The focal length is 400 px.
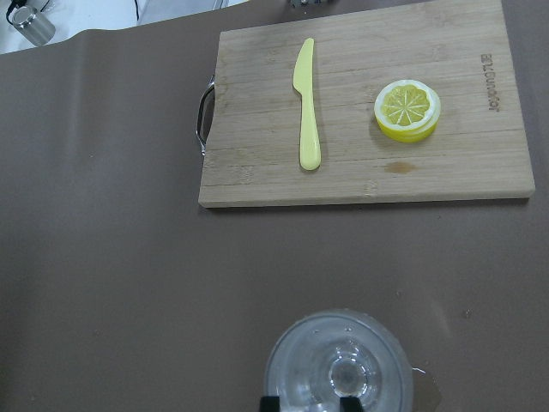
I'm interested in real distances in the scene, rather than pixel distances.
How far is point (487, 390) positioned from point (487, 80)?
0.961ft

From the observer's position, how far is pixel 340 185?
0.402 m

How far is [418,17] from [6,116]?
58.8 centimetres

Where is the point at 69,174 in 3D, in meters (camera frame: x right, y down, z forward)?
(-0.271, -0.039, 0.519)

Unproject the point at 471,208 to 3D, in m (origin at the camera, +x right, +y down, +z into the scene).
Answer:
(0.187, 0.003, 0.379)

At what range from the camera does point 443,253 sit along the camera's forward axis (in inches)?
14.61

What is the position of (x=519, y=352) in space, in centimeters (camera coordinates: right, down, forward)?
(20.3, 12.3, 32.9)

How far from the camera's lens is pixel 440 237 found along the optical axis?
1.235 feet

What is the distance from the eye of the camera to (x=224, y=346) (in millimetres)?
392

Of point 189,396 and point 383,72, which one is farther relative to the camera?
point 383,72

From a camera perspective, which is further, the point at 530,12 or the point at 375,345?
the point at 530,12

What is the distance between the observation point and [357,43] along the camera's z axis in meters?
0.458

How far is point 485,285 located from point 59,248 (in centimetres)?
46.9

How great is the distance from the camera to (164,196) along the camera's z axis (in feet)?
1.542

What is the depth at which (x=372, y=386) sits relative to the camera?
183 millimetres

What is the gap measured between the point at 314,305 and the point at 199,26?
1.354 ft

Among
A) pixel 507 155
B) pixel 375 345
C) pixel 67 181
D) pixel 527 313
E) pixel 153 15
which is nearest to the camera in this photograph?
pixel 375 345

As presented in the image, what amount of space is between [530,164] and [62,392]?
519mm

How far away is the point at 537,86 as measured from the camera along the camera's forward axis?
0.403m

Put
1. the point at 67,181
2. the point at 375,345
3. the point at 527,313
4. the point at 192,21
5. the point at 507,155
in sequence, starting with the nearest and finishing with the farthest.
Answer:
1. the point at 375,345
2. the point at 527,313
3. the point at 507,155
4. the point at 67,181
5. the point at 192,21

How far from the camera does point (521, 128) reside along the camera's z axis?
1.236 ft

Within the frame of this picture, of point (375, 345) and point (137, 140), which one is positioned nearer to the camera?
point (375, 345)

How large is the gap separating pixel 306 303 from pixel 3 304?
0.368 m
